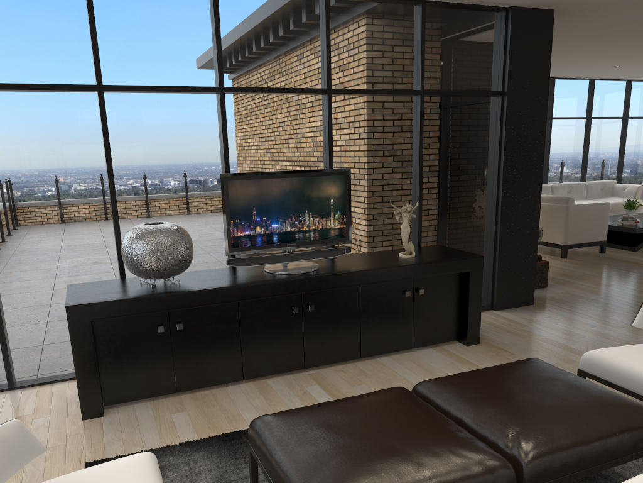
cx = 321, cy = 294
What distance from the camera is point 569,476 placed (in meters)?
2.19

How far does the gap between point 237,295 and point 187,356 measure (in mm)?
535

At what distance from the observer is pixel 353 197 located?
185 inches

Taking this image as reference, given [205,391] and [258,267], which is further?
[258,267]

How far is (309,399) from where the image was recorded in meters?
3.65

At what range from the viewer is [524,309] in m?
5.51

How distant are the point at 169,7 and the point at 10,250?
1.99 m

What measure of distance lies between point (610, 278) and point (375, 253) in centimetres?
364

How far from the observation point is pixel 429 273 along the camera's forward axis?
4219 mm

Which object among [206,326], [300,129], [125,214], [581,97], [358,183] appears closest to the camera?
[206,326]

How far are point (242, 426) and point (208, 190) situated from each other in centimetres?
185

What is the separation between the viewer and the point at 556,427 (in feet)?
7.40

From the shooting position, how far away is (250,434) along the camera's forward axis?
2.46 m

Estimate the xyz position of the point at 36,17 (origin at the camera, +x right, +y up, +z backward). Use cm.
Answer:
(-182, 177, -354)

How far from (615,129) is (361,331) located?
9.44 m

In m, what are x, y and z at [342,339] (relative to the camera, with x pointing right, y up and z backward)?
(0.16, -0.33, -4.15)

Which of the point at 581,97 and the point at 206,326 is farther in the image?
the point at 581,97

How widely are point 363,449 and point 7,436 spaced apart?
128 centimetres

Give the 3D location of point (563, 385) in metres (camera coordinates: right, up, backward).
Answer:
(1.14, -0.43, -2.61)

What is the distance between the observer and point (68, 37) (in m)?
3.64

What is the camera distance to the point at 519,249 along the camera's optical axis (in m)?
5.41

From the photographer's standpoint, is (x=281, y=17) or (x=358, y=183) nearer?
(x=281, y=17)

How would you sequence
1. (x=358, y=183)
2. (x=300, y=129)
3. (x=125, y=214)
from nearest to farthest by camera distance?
(x=125, y=214) → (x=300, y=129) → (x=358, y=183)
